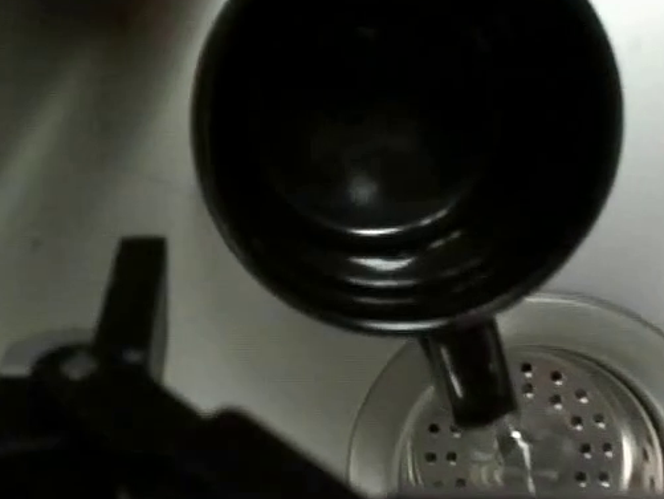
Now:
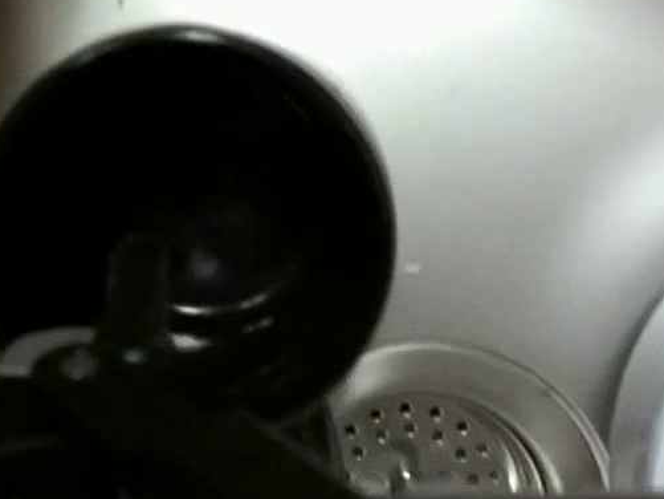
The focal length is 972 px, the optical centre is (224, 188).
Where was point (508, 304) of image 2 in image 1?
[659, 268]
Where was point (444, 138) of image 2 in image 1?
hidden
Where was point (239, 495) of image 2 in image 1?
on the gripper
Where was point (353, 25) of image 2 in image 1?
out of view
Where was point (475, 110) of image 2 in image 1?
[654, 69]
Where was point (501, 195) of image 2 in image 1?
out of view
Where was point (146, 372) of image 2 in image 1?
on the gripper
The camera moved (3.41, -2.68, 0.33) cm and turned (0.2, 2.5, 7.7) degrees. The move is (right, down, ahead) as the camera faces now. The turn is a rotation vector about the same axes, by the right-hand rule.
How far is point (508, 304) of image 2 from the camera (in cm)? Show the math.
Match in image 1: (659, 268)
Lens distortion: small
With the camera's turn undone = (659, 268) rotated by (-0.2, -2.5, -7.7) degrees = (616, 215)
Shift in x = 616 - 508 = 108 px
Pixels from centre = 616 - 224 = 392 px
Depth = (focal length * move right - pixels from centre * move ahead) / shift = (972 * 3.41 - 392 * 0.33) / 108 = (3314.52 - 129.36) / 108 = 3185.16 / 108 = 29.5 cm
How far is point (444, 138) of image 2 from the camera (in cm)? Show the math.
Match in image 1: hidden, so can't triangulate
Depth: about 29.1 cm
